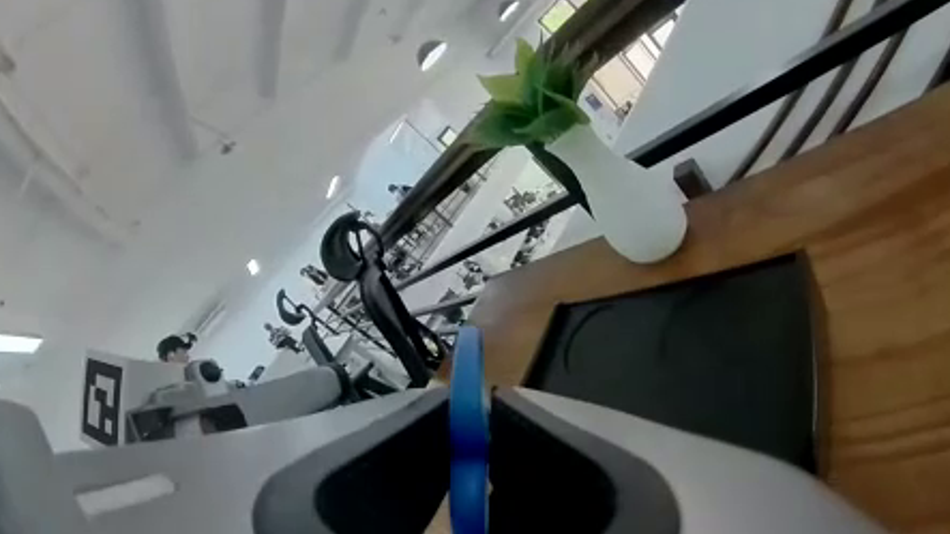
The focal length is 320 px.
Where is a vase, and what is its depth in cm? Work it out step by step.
Location: (635, 206)
Opposite edges: (590, 212), (651, 171)
Size in the image = √((651 - 590)² + (212 - 171)²) = 73 px
True size ≈ 8.6 cm
Distance from the camera = focal length · true size / size in the image = 320 · 8.6 / 73 = 37.7 cm
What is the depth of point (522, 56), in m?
0.329
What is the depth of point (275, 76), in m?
3.735
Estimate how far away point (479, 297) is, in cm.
78.1
